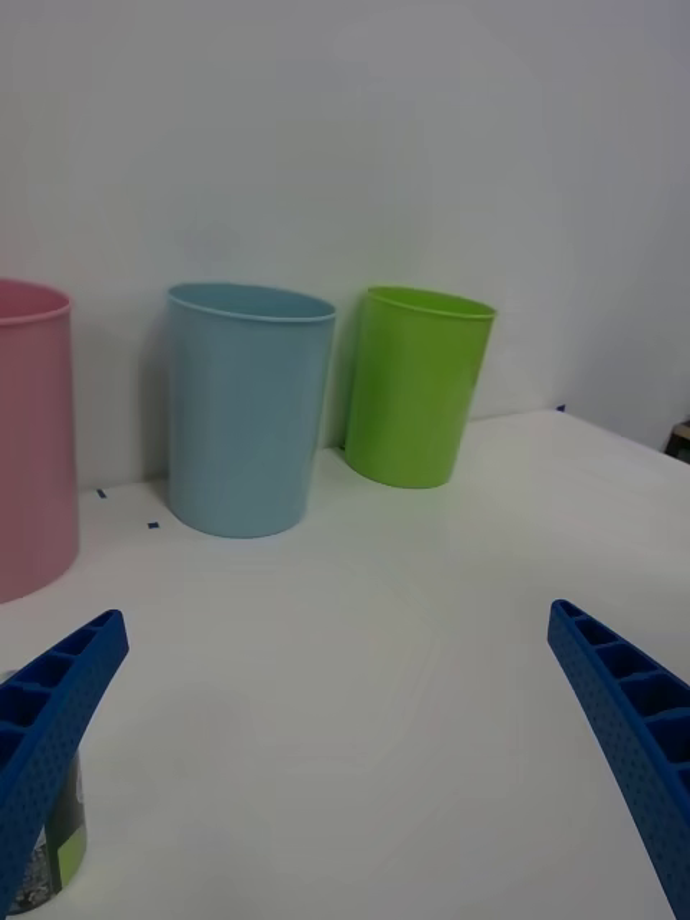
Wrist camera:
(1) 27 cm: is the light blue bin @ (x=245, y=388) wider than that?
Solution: No.
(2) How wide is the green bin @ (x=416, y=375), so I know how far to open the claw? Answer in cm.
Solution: 14.6
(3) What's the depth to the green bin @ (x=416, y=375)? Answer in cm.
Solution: 65.0
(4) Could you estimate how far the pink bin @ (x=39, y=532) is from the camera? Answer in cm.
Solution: 44.4
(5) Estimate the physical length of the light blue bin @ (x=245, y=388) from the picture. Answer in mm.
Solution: 266
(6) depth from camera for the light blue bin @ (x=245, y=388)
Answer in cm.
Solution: 49.6
